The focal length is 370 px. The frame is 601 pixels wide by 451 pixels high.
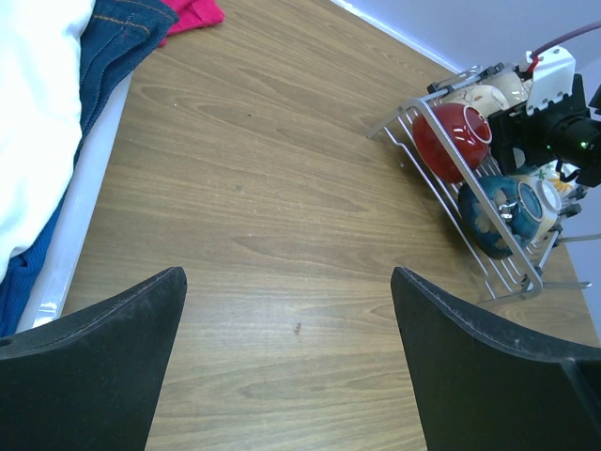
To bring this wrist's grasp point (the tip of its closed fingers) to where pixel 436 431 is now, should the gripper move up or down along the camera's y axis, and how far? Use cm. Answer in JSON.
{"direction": "down", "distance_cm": 3.8}

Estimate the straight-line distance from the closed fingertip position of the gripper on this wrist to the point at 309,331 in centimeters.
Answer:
23.1

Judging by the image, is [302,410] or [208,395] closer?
[208,395]

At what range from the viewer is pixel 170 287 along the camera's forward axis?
0.441 ft

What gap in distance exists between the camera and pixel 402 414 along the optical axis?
0.389 meters

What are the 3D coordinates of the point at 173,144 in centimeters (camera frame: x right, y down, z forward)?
(-12.7, -8.4, 35.8)

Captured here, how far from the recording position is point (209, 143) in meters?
0.381

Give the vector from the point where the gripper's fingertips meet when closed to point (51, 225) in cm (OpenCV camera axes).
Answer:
(-12.1, -2.1, 3.5)

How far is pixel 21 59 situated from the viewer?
193 millimetres

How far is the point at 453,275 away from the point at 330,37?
0.408 metres

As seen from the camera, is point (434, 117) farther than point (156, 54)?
Yes

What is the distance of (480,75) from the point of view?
648 millimetres

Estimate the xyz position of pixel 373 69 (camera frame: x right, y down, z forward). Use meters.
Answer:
(0.116, -0.265, 0.605)

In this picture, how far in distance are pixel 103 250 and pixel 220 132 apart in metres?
0.173

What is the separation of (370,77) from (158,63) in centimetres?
34.4

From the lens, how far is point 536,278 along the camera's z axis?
0.457m

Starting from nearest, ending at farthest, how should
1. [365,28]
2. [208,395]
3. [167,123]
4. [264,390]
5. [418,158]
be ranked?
1. [208,395]
2. [264,390]
3. [167,123]
4. [418,158]
5. [365,28]

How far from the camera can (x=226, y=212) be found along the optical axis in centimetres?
36.3

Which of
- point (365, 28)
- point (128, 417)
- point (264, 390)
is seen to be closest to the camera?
point (128, 417)

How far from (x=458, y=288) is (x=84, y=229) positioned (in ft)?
1.559

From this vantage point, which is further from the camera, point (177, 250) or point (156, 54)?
point (156, 54)

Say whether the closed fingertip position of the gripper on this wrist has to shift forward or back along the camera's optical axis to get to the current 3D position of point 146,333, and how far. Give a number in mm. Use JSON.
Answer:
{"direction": "back", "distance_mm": 35}

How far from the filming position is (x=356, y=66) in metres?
0.582

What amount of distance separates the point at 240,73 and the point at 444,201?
0.348 m

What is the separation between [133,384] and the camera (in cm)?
10.5

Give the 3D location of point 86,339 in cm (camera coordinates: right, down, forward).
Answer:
(-4.9, 2.5, 8.3)

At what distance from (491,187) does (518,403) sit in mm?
481
